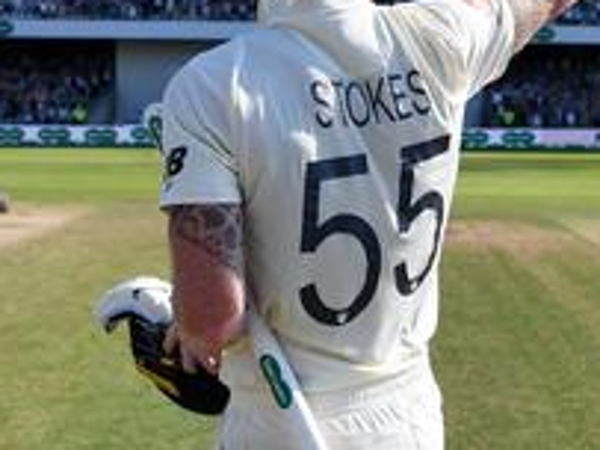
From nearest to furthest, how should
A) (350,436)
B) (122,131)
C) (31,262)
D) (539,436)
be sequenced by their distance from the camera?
1. (350,436)
2. (539,436)
3. (31,262)
4. (122,131)

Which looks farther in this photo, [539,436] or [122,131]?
[122,131]

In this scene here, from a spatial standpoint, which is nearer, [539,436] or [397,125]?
[397,125]

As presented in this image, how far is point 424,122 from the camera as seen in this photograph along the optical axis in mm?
2989

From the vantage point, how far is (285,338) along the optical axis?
9.48ft

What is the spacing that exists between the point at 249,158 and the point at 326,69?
28 centimetres

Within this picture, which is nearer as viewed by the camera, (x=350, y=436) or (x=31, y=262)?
(x=350, y=436)

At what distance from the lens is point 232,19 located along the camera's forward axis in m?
57.7

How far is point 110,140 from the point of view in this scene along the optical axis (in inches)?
1990

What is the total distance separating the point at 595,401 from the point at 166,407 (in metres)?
2.78

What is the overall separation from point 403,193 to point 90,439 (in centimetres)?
524

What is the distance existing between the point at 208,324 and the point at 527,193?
24166 millimetres

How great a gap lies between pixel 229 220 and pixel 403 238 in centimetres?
48

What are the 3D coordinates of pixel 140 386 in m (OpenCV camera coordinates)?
(-1.09, 1.11, 9.23)

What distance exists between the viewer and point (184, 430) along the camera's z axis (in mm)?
8075

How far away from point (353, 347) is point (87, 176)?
95.0ft

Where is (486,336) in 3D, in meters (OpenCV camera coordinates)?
(1.54, 0.91, 10.92)

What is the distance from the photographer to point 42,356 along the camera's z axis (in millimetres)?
10211

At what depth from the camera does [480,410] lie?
330 inches

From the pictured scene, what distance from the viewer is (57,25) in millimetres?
58128

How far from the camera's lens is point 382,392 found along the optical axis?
299 cm

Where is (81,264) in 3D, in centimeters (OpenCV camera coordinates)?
(-247, 45, 1520)

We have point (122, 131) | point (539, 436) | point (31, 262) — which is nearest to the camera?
point (539, 436)
